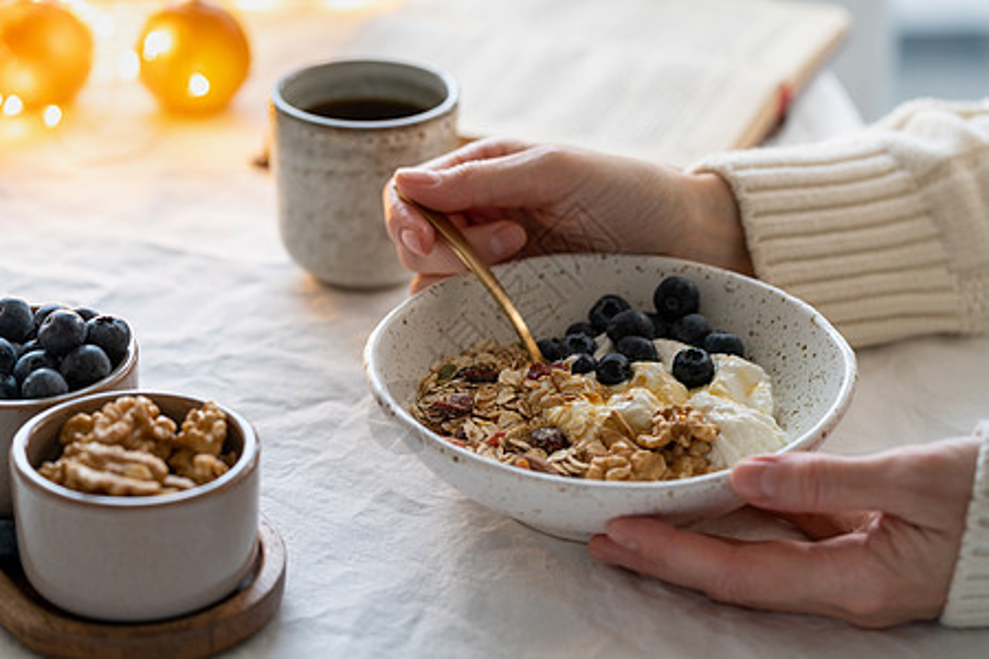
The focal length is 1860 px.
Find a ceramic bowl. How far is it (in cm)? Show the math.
Location: (563, 304)
Opposite edges: (370, 383), (853, 370)
Apparent size = sqrt((853 - 370)^2 + (383 - 370)^2) = 483 px
Physical size ≈ 18.8 cm
Distance from the camera = focal length * physical size / apparent size = 1860 * 18.8 / 483 = 72.4 cm
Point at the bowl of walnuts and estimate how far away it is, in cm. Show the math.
Location: (135, 504)
Opposite edges: (14, 508), (258, 499)
Apparent size = sqrt((258 - 14)^2 + (508 - 499)^2) = 244 px
Physical size ≈ 7.8 cm
Distance from the camera = focal length * physical size / apparent size = 1860 * 7.8 / 244 = 59.5 cm
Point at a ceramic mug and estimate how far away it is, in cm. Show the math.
Location: (352, 159)
Opposite edges: (317, 277), (385, 60)
Apparent size = sqrt((385 - 317)^2 + (277 - 60)^2) = 227 px
Physical size ≈ 10.2 cm
Distance from the camera = focal length * physical size / apparent size = 1860 * 10.2 / 227 = 83.6 cm
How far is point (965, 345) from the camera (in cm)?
82.2
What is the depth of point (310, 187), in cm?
83.3
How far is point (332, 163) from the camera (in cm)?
82.4
